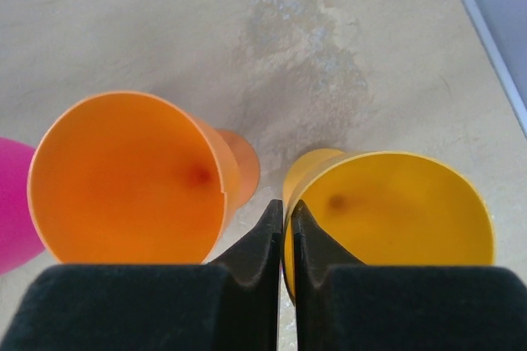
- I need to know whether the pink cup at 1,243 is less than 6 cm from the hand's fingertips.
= no
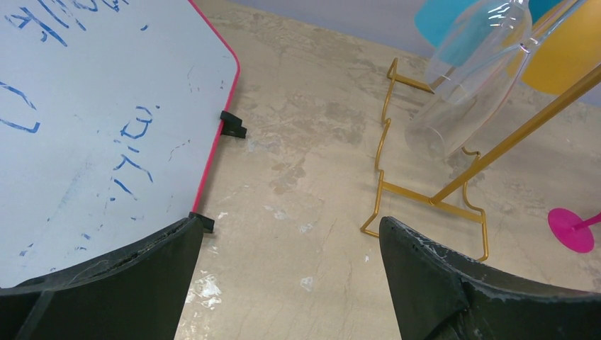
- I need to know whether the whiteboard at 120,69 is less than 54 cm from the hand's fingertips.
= yes
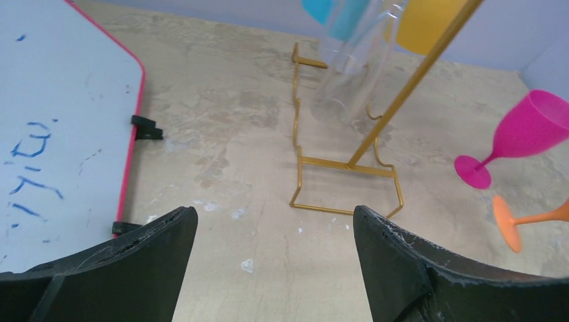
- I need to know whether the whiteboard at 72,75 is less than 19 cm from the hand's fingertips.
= no
